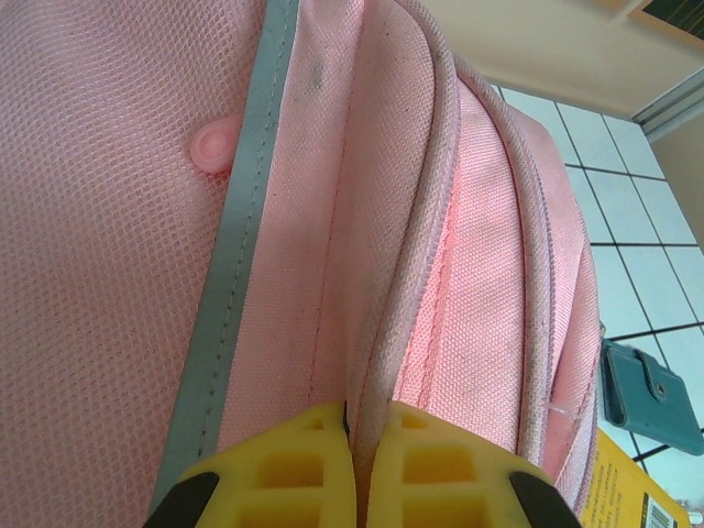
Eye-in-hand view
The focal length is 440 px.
Which horizontal direction in the frame leads the bag seen at (110, 275) to the grey strip? Answer in JSON.

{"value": "right"}

Compared with the grey strip, is the round pink snap down or up in the picture? Answer in JSON.

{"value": "up"}

If you start at the bag seen at (110, 275) and move toward the round pink snap in the picture, do you go down or up? Answer in JSON.

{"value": "up"}

camera fixed. does the round pink snap move left or right to get centred horizontally? Answer in JSON.

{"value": "right"}

Is the round pink snap broader than 1 inch? Answer in JSON.

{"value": false}

